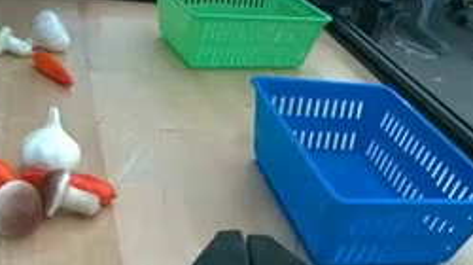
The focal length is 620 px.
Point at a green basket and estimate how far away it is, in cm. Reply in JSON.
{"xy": [235, 25], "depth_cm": 55.6}
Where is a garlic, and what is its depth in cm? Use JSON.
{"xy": [52, 152], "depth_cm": 37.3}
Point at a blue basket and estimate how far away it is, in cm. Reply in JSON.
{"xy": [375, 150], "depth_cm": 45.7}
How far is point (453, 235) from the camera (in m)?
0.348
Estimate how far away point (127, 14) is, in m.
0.684
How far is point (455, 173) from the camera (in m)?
0.382
